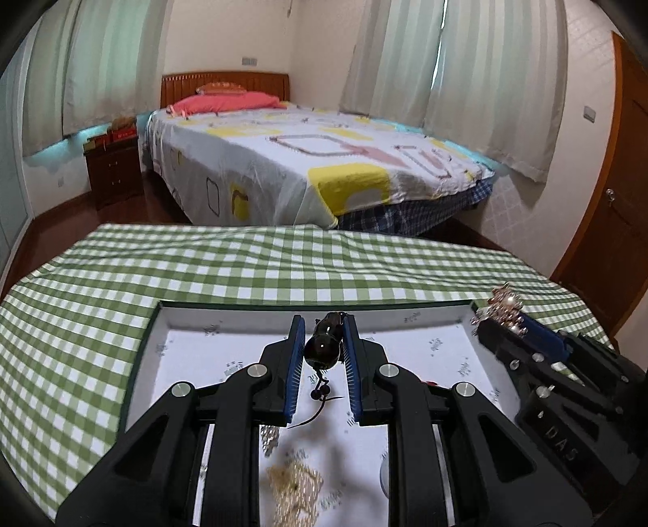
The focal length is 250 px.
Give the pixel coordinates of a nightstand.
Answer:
(111, 170)

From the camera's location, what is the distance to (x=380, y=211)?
21.48 inches

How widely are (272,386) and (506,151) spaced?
168.0cm

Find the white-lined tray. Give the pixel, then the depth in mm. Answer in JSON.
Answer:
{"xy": [195, 320], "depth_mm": 206}

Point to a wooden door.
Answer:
(615,227)

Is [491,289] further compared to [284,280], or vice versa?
[491,289]

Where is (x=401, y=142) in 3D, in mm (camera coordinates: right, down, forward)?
(341, -533, 986)

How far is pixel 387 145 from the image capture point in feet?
2.769

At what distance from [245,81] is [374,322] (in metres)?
2.589

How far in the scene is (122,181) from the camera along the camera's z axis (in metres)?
1.349

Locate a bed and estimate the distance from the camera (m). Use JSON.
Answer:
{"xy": [324, 162], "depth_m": 0.471}

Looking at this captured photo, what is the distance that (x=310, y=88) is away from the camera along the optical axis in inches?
81.09

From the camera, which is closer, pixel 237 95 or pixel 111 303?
pixel 111 303

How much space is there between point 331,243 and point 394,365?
0.298m

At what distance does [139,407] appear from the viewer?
12.6cm

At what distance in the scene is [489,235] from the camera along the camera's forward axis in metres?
1.431

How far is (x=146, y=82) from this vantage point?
1203 mm

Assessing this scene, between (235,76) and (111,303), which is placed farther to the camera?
(235,76)

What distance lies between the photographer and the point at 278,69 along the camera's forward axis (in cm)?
207.2

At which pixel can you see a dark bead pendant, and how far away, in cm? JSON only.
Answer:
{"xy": [322, 347], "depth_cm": 11.1}

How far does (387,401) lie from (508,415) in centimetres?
21.4

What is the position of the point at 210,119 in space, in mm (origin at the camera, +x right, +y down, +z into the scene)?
(-599, -749, 1061)
